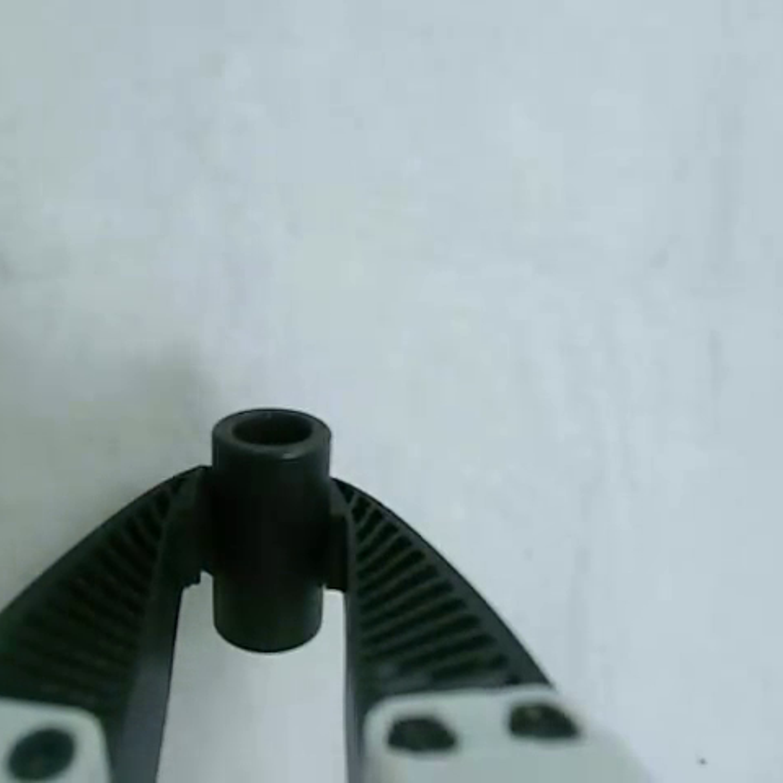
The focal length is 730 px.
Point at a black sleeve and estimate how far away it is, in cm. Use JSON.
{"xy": [269, 473], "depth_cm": 11.3}
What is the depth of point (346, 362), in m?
0.153
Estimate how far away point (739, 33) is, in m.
0.173
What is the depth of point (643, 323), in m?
0.160
